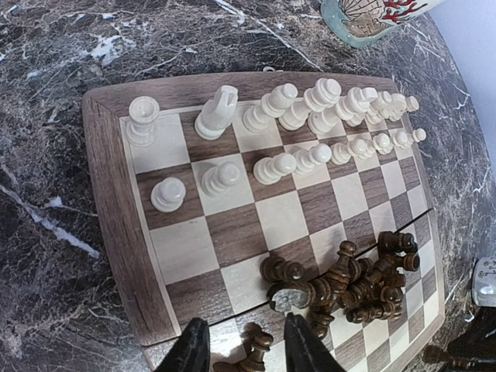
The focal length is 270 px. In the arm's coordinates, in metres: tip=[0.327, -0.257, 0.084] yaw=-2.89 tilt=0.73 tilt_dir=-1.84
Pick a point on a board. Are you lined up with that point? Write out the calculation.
Board: pixel (184, 263)
Spot straight below the gripper: (212, 303)
Error right in the picture ≈ -0.014 m
Error up in the picture ≈ 0.022 m
Picture right, in the arm's axes = (cos(yaw), sin(yaw)) = (cos(-2.89), sin(-2.89)) = (-0.969, -0.249)
Picture up, in the arm's axes = (-sin(yaw), cos(yaw)) = (0.249, -0.969)
Move = error right · picture right + error up · picture up = -0.014 · (-0.969, -0.249) + 0.022 · (0.249, -0.969) = (0.019, -0.018) m
Goal = tip + move = (0.327, -0.257) + (0.019, -0.018) = (0.346, -0.275) m
Length of the move = √(0.019² + (-0.018)²) = 0.026 m
Lined up (within 0.02 m)? 0.026 ≥ 0.02, so no
